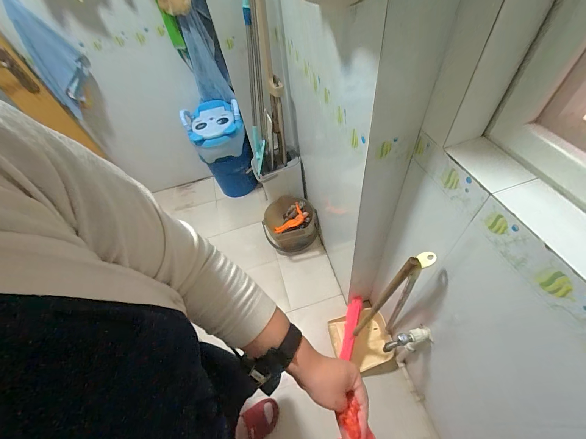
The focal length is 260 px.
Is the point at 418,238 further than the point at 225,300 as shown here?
Yes

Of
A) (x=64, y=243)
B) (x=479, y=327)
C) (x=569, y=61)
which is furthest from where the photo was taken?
(x=479, y=327)

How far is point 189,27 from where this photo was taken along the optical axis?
4.770 feet

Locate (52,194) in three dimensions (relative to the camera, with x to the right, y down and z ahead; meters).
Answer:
(-0.173, -0.018, 0.188)

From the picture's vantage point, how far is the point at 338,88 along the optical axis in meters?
1.21

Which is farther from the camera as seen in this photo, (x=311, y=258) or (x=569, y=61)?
(x=311, y=258)

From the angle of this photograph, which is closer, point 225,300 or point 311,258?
point 225,300

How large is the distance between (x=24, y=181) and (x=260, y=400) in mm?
1170

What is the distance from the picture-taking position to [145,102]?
1.46 metres

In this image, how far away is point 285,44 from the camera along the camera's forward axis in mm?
810

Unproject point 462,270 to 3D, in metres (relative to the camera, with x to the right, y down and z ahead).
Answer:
(0.435, 0.130, 0.667)

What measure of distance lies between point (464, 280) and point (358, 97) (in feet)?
3.37

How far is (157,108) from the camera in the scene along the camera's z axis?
149.9 cm

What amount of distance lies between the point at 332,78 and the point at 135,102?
1109mm

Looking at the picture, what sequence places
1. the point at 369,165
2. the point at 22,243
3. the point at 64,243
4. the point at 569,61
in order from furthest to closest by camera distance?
the point at 369,165 → the point at 569,61 → the point at 64,243 → the point at 22,243

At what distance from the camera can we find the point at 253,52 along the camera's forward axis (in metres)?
0.87

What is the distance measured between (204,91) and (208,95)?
0.152 feet

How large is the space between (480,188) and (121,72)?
5.543 ft

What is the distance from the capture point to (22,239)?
0.15 metres

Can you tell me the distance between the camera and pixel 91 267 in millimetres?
196

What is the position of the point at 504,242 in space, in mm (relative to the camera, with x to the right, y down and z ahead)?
(321, 34, 394)

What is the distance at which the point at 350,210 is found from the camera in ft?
4.38

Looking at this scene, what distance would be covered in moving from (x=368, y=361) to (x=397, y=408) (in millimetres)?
182
